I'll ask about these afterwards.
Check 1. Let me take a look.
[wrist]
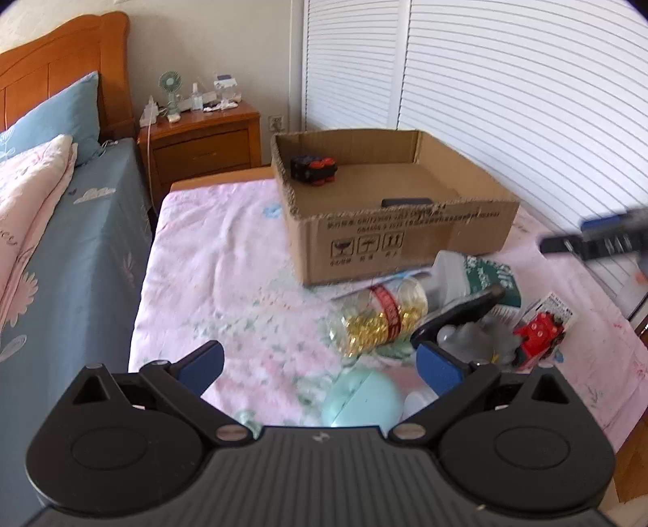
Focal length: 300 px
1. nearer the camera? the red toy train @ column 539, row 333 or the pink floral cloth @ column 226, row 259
the red toy train
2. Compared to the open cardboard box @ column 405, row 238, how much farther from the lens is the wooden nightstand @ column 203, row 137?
27.6 in
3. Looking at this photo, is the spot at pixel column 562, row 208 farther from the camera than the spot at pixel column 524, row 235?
yep
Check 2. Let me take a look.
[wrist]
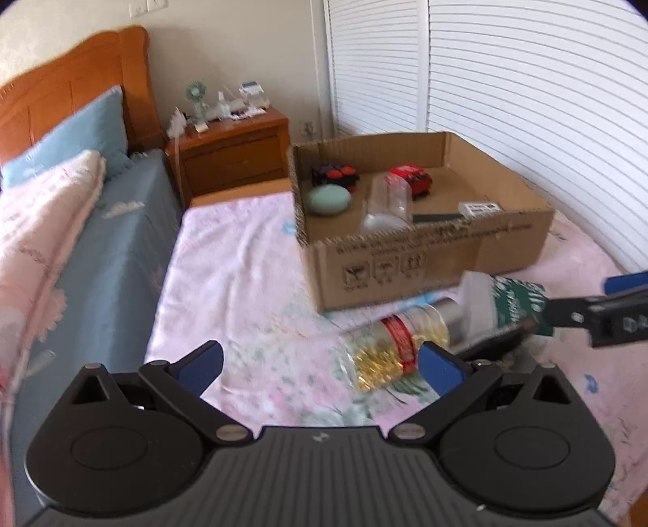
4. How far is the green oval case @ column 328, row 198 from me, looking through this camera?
13.3 in
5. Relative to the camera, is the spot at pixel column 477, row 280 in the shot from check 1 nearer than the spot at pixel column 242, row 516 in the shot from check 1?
nope
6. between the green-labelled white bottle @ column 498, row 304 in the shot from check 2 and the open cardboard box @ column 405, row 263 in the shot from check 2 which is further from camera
the open cardboard box
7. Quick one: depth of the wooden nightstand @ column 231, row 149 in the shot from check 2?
39.9 in
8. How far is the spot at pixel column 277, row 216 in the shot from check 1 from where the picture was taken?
14.5 in
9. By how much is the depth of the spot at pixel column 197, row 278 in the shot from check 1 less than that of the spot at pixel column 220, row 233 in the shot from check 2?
3.3 in
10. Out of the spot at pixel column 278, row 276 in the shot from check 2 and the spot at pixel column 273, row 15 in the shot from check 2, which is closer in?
the spot at pixel column 278, row 276 in the shot from check 2
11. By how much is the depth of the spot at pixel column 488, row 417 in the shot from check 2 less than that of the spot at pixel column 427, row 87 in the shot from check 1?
23.2 in
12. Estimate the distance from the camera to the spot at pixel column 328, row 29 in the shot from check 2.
42.6 in
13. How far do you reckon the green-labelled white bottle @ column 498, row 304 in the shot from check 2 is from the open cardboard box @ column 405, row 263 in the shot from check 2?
3.2 in
